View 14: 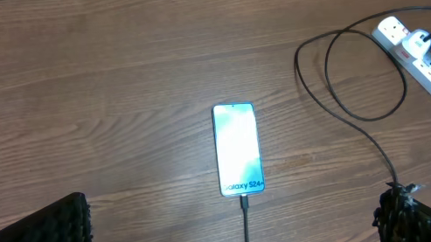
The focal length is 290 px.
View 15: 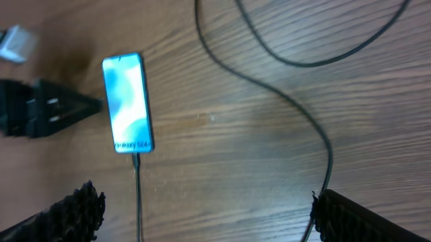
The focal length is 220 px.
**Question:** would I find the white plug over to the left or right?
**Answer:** left

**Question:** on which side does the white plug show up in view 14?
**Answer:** right

